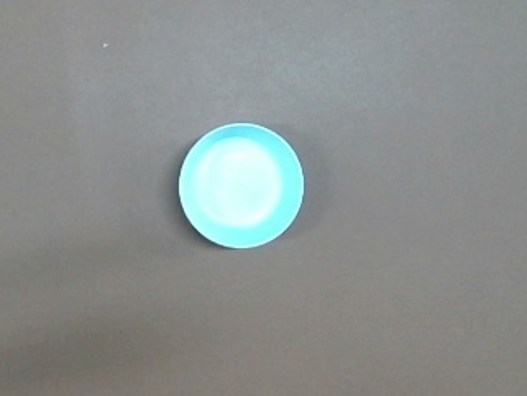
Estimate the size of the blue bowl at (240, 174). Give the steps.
Real span ≈ 12.1 cm
Edge pixels: (241, 124), (241, 247)
Span in the image = 247 − 124 = 123 px
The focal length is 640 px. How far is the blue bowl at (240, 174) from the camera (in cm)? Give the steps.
Depth = focal length × real span ÷ span in the image = 640 × 12.1 ÷ 123 = 63.0 cm
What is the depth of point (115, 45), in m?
0.63
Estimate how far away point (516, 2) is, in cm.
64.8
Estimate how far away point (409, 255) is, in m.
0.67
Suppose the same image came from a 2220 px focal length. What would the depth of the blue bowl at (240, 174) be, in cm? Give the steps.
Depth = focal length × real span ÷ span in the image = 2220 × 12.1 ÷ 123 = 218.4 cm
